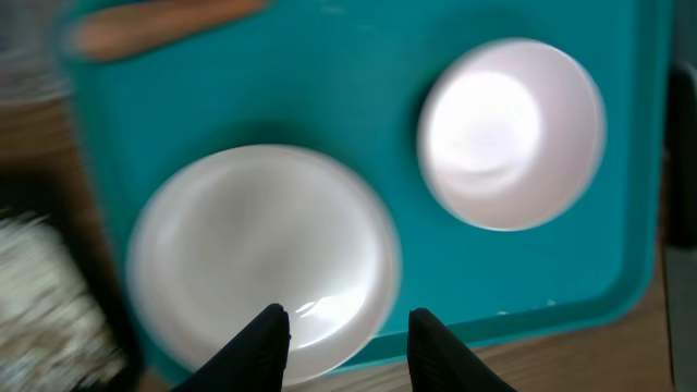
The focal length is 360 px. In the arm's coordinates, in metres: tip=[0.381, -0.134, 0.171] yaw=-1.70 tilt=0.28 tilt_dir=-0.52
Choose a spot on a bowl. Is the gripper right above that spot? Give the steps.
Bowl: pixel (265, 230)
Going straight down, the gripper lands at: (322, 198)
Gap right in the image ≈ -0.043 m
Gap up in the image ≈ -0.024 m
Image right, in the arm's axes = (cos(yaw), sin(yaw)) = (cos(-1.70), sin(-1.70)) = (-0.129, -0.992)
Image up, in the arm's axes = (-sin(yaw), cos(yaw)) = (0.992, -0.129)
Move = gap right × image right + gap up × image up = -0.043 × (-0.129, -0.992) + (-0.024) × (0.992, -0.129) = (-0.018, 0.046) m
Target = tip + move = (0.381, -0.134) + (-0.018, 0.046) = (0.363, -0.088) m
Distance to move = √((-0.018)² + 0.046²) = 0.049 m
Lined up (within 0.02 m)? 0.049 ≥ 0.02, so no
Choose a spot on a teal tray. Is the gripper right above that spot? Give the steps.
Teal tray: pixel (310, 76)
Going straight down, the gripper lands at: (322, 198)
Gap right in the image ≈ -0.008 m
Gap up in the image ≈ 0.087 m
Image right, in the arm's axes = (cos(yaw), sin(yaw)) = (cos(-1.70), sin(-1.70)) = (-0.129, -0.992)
Image up, in the arm's axes = (-sin(yaw), cos(yaw)) = (0.992, -0.129)
Move = gap right × image right + gap up × image up = -0.008 × (-0.129, -0.992) + 0.087 × (0.992, -0.129) = (0.087, -0.003) m
Target = tip + move = (0.381, -0.134) + (0.087, -0.003) = (0.468, -0.137) m
Distance to move = √(0.087² + (-0.003)²) = 0.087 m
Lined up (within 0.02 m)? 0.087 ≥ 0.02, so no
